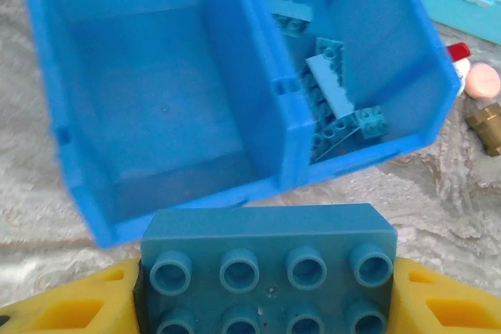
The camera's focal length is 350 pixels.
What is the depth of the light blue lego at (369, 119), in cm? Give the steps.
Physical size ≈ 3.3 cm
Opposite edges: (365, 108), (377, 137)
Apparent size = sqrt((377 - 365)^2 + (137 - 108)^2) = 31 px
Depth = focal length * physical size / apparent size = 350 * 3.3 / 31 = 37.3 cm
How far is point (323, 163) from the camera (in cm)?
29.7
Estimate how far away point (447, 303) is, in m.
0.068
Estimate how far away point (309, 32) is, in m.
0.396
